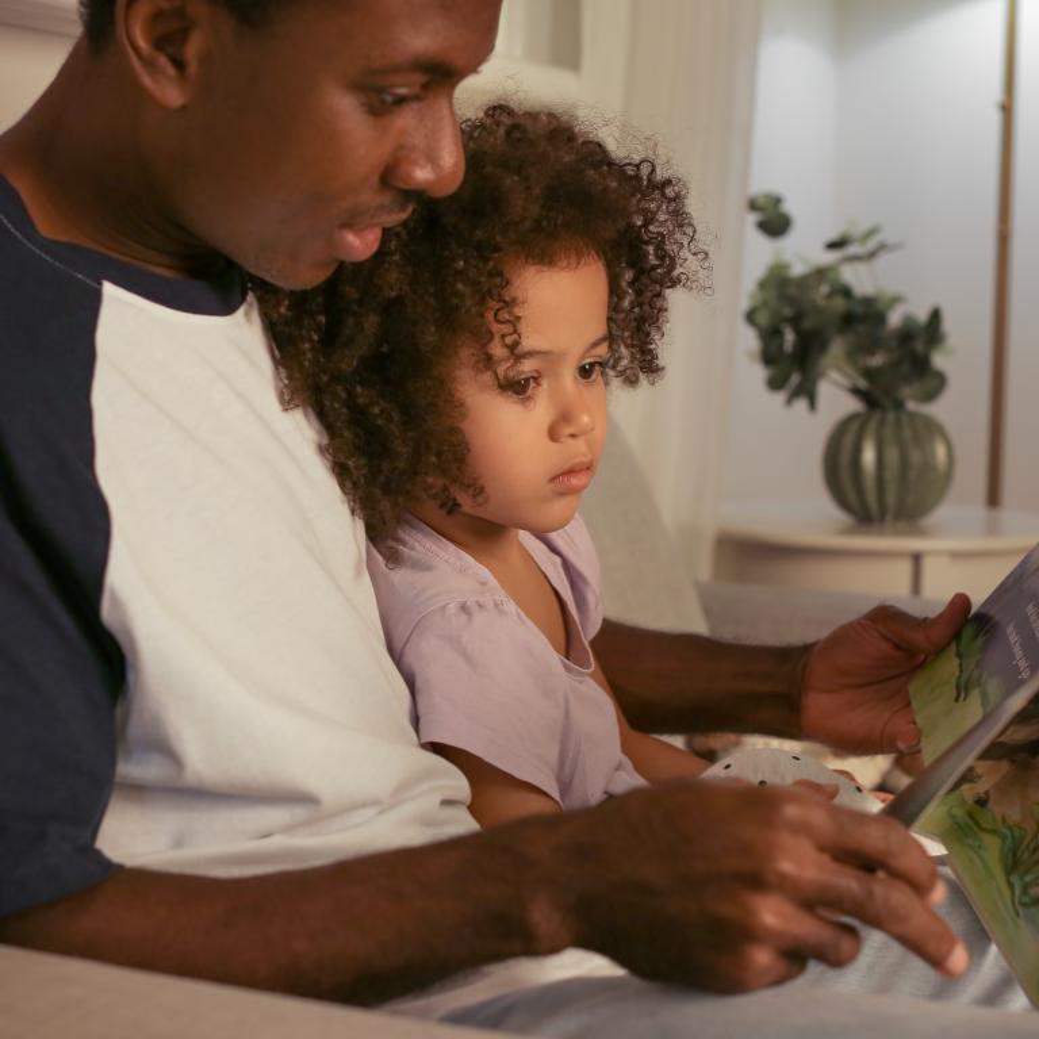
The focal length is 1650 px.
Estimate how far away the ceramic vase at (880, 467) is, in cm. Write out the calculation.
Edges: (822, 465), (955, 465)
True span ~ 22.2 cm
Span in pixels = 955 - 822 = 133 px
Depth = focal length * true span / span in pixels = 1650 * 22.2 / 133 = 275.4 cm
